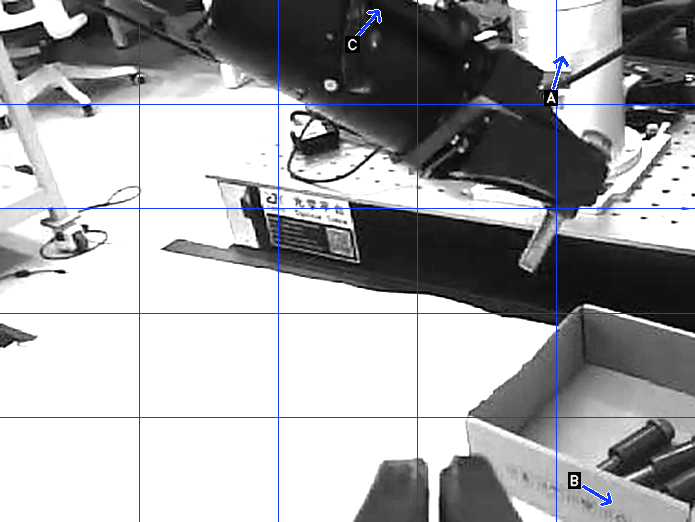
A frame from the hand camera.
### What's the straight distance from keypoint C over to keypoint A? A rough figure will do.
38 centimetres

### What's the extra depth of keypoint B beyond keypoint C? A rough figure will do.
11 centimetres

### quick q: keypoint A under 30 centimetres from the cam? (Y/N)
N

